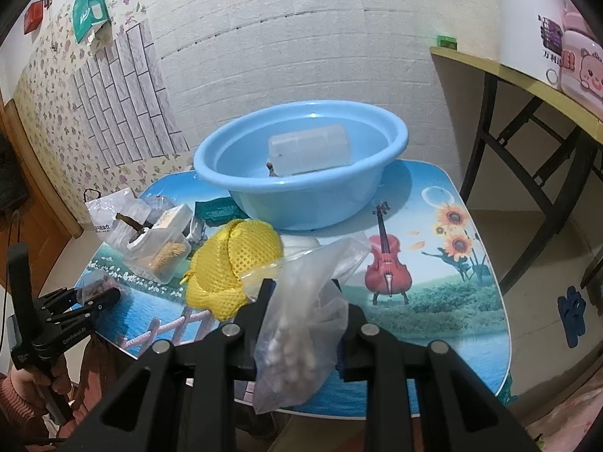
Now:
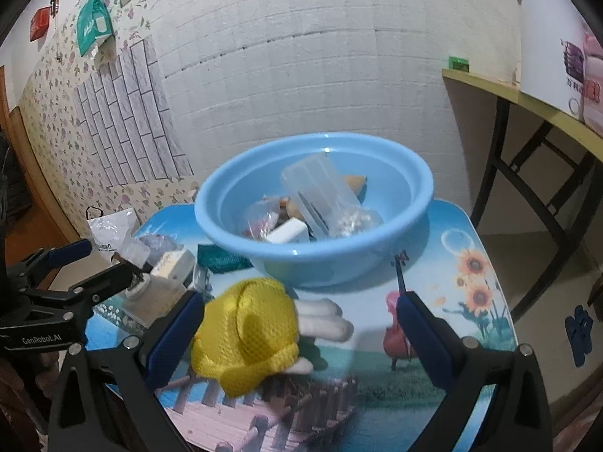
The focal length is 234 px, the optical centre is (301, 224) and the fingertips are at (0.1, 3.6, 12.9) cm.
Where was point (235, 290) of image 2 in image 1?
[228, 226]
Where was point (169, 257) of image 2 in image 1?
[169, 212]
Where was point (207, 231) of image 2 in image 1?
[203, 175]
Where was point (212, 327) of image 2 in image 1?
[206, 257]
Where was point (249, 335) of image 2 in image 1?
[238, 259]
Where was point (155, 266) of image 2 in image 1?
[155, 223]
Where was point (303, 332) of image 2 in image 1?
[287, 260]
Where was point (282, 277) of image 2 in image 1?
[271, 221]
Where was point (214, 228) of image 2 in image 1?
[209, 172]
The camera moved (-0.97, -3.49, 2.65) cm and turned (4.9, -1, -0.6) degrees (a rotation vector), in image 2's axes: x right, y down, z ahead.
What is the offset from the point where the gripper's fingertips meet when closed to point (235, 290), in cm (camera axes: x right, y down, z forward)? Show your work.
In image 1: (228, 226)
Lens distortion: too large to triangulate
Estimated depth: about 17.2 cm
Right of the camera: about -5.1 cm
Down from the camera: about 5.2 cm
Offset = (right, down, depth) - fingertips = (-5.1, 5.2, 17.2) - (0.1, 3.6, 12.9) = (-5.2, 1.6, 4.3) cm
Between the fingers? no
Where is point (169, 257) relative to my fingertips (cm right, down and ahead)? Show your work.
In image 1: (169, 212)
Lens distortion: too large to triangulate
Estimated depth: about 26.0 cm
Right of the camera: about -16.6 cm
Down from the camera: about 4.2 cm
Offset = (right, down, depth) - fingertips = (-16.6, 4.2, 26.0) - (0.1, 3.6, 12.9) = (-16.7, 0.6, 13.1) cm
Between the fingers? no
